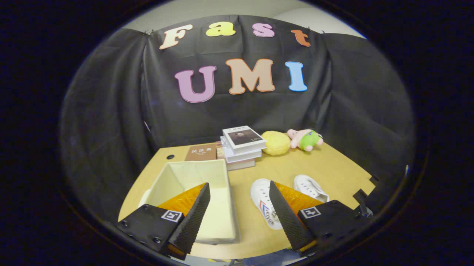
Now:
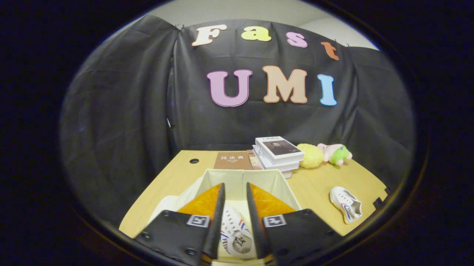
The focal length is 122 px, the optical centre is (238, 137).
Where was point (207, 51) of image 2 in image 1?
[173, 52]
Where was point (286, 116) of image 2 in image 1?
[254, 106]
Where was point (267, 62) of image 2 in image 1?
[231, 56]
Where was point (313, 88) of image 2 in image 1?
[281, 76]
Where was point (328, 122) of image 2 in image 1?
[299, 107]
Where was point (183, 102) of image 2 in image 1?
[156, 103]
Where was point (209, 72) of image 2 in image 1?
[177, 72]
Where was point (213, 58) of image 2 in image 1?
[179, 59]
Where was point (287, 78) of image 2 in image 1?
[251, 69]
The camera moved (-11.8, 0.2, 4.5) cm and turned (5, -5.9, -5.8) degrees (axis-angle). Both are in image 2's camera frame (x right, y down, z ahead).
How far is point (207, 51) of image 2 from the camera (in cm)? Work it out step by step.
Same point in image 1: (173, 52)
Lens distortion: too large to triangulate
Estimated depth ≈ 61.9 cm
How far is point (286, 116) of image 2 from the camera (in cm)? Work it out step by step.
Same point in image 1: (254, 106)
Lens distortion: too large to triangulate
Estimated depth ≈ 79.2 cm
